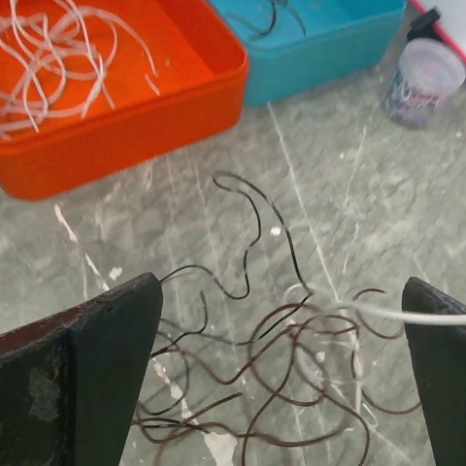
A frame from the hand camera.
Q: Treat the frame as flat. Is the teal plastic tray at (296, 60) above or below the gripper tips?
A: In the frame, the teal plastic tray at (296, 60) is above the gripper tips.
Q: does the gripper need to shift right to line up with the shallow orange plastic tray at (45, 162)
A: No
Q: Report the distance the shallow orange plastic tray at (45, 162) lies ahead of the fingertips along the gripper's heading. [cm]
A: Depth-wise, along the approach, the shallow orange plastic tray at (45, 162) lies in front of the fingers by 11.1 centimetres.
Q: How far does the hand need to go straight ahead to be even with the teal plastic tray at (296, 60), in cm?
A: Along the gripper's pointing direction, the teal plastic tray at (296, 60) lies ahead of the fingertips by 24.8 centimetres.
